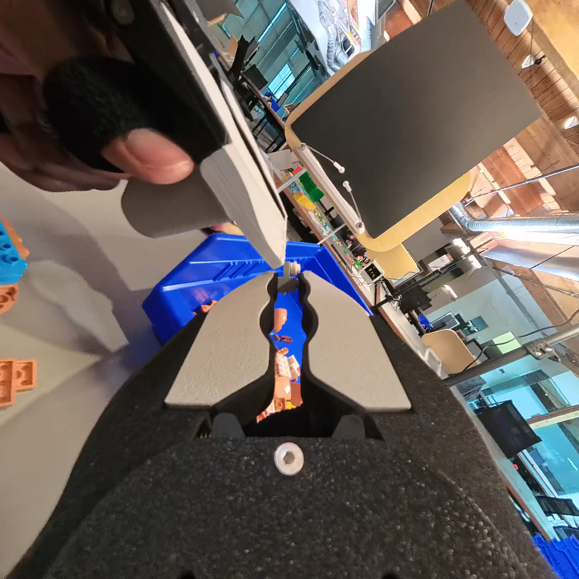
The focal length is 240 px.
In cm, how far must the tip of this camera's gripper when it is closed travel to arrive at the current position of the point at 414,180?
45.2

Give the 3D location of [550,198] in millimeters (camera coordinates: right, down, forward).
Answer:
(4285, -1490, 3993)

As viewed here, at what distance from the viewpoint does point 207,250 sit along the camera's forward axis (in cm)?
16.6

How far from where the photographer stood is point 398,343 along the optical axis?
84 millimetres

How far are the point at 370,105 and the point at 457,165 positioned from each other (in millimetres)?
202

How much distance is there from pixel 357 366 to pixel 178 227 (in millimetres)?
90

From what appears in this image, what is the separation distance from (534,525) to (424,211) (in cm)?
279.1

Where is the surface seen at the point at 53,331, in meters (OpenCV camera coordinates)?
(-0.147, 0.026, 0.151)

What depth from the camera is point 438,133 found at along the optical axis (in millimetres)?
465

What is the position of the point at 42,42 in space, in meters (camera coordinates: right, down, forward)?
(-0.074, -0.074, 0.073)

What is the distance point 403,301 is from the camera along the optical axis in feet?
9.656

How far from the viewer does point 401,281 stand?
2.305 metres

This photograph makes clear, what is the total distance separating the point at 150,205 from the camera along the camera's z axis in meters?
0.101

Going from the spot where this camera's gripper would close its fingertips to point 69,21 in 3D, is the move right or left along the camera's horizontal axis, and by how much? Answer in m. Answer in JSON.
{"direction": "left", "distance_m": 0.065}

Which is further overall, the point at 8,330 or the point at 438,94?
the point at 438,94

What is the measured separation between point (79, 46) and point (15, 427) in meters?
0.164

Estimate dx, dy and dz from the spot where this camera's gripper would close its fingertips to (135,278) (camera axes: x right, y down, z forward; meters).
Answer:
(-0.137, -0.001, 0.072)

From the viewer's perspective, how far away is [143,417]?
0.197 ft

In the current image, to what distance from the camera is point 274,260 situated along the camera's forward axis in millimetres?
115

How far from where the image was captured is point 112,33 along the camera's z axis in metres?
0.074

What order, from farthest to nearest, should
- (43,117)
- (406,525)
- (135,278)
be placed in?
(135,278) → (43,117) → (406,525)

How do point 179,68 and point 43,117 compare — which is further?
point 43,117

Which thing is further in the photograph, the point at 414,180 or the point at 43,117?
the point at 414,180

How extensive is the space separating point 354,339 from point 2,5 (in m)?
0.145

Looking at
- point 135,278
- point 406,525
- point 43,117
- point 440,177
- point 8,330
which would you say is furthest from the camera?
point 440,177

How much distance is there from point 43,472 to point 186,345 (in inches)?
4.58

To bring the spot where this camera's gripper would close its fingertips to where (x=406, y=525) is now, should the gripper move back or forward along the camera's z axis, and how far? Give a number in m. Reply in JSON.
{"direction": "back", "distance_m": 0.102}
